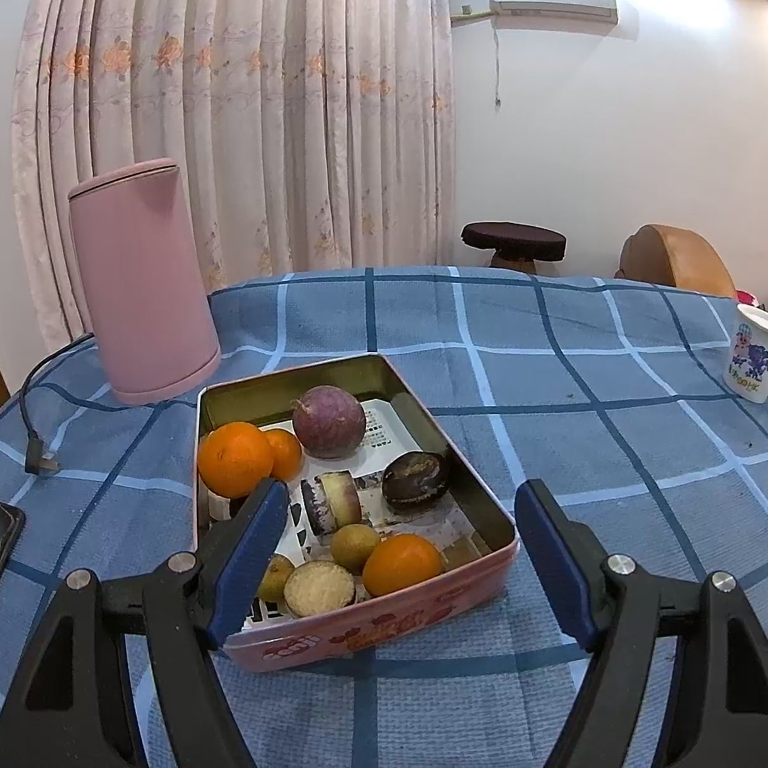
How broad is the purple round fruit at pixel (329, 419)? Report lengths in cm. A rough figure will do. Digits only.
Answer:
5
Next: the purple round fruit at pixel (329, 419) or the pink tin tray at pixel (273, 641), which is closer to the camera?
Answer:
pink tin tray
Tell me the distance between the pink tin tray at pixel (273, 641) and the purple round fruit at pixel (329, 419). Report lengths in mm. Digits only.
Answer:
146
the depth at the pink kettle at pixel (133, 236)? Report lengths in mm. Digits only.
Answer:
264
